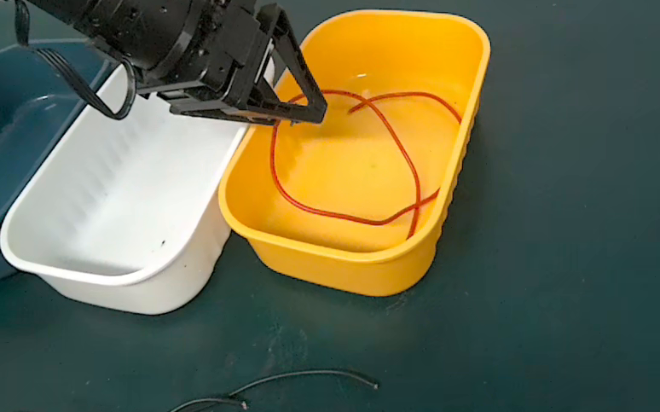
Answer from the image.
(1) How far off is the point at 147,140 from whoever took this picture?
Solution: 56.1 cm
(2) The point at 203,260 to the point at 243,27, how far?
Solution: 17.4 cm
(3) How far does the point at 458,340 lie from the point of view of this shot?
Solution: 38.1 cm
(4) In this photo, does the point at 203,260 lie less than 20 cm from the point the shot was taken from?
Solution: no
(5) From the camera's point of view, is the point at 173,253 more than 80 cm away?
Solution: no
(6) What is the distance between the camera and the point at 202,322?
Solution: 42.9 cm
